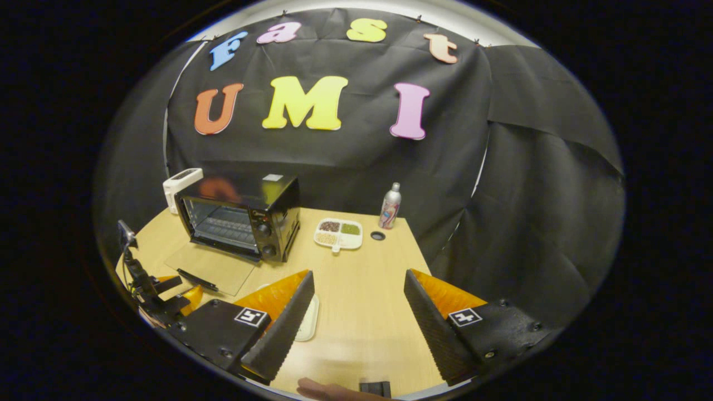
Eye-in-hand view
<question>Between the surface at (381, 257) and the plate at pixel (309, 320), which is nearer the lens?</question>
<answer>The plate at pixel (309, 320).</answer>
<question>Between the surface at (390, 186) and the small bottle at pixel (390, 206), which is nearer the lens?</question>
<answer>The small bottle at pixel (390, 206).</answer>
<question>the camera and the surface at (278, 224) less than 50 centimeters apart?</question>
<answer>Yes.</answer>
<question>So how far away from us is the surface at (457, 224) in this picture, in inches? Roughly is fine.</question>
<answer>37 inches.</answer>
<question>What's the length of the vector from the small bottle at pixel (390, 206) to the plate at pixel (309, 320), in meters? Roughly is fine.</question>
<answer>0.51 meters.</answer>
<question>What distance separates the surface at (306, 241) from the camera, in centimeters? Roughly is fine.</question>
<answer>58 centimeters.</answer>
